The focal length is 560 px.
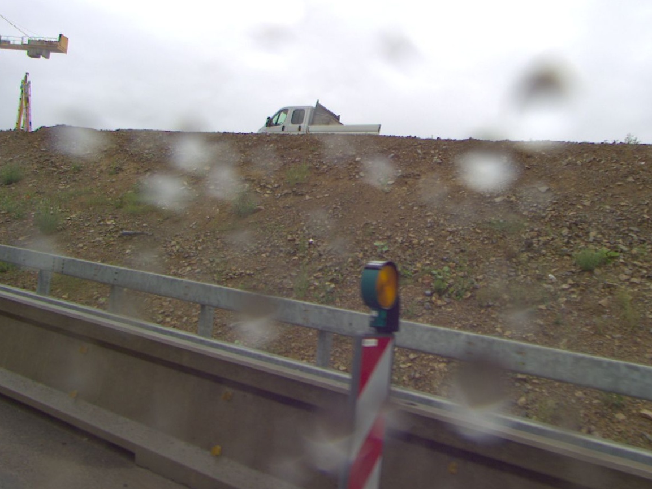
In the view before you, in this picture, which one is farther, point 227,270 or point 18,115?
point 18,115

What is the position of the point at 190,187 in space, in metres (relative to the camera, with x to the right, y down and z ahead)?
(-3.62, -1.48, 15.41)

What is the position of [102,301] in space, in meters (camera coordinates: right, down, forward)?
(-3.89, 0.96, 10.07)

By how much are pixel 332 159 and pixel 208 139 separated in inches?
238

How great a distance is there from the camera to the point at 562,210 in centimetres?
1066

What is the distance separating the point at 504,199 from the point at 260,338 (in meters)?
6.05

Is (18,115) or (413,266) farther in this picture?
(18,115)

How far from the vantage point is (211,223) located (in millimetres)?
13256

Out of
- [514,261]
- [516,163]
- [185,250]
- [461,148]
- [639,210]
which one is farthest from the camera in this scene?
[461,148]

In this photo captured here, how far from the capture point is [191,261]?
36.8 feet

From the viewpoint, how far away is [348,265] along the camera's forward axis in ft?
33.9

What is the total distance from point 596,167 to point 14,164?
58.0 feet

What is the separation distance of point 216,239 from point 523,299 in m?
6.75

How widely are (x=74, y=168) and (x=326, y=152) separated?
8.56m

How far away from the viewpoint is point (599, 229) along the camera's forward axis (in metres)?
9.87

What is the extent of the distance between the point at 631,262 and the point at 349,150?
28.1ft

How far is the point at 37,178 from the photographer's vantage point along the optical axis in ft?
62.7

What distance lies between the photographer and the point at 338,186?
1379cm

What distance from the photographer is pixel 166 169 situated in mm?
17294

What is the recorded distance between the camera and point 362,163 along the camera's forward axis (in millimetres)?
14596

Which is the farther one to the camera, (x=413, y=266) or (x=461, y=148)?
(x=461, y=148)

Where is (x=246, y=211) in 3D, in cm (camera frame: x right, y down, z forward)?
(-185, -75, 1340)

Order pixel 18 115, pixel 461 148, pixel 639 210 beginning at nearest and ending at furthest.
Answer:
pixel 639 210 < pixel 461 148 < pixel 18 115
